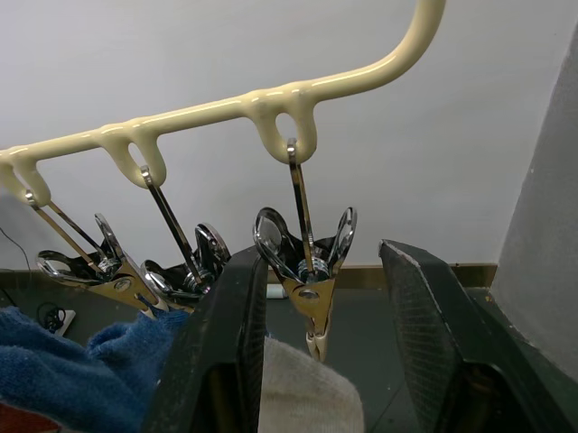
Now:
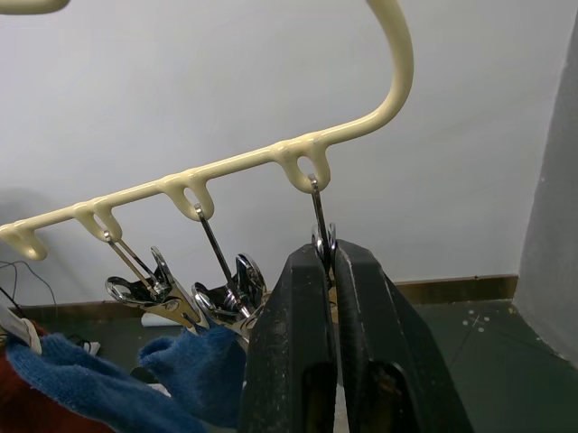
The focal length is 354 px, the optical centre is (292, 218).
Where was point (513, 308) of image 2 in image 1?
[490, 296]
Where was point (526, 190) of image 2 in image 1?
[515, 181]
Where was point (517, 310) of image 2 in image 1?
[493, 299]
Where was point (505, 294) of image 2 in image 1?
[483, 282]
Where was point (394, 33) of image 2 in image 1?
out of view
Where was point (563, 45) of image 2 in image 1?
[567, 33]
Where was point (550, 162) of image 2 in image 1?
[541, 154]
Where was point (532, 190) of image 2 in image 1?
[520, 181]
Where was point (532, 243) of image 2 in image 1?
[515, 233]
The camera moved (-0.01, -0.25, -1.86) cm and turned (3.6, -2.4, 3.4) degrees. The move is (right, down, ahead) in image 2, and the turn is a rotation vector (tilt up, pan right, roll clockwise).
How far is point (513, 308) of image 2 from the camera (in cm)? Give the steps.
Match in image 1: (490, 296)
Lens distortion: small
With the camera's turn undone = (490, 296) rotated by (-3.6, 2.4, -3.4) degrees = (518, 309)
Shift in x = 518 - 513 = 5 px, too small to triangulate
Depth ~ 94.8 cm
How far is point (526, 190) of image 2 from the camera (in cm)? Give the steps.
Match in image 1: (515, 181)
Lens distortion: small
With the camera's turn undone = (515, 181) rotated by (-3.6, 2.4, -3.4) degrees = (533, 189)
Shift in x = 533 - 526 = 7 px, too small to triangulate
Depth ~ 77.7 cm
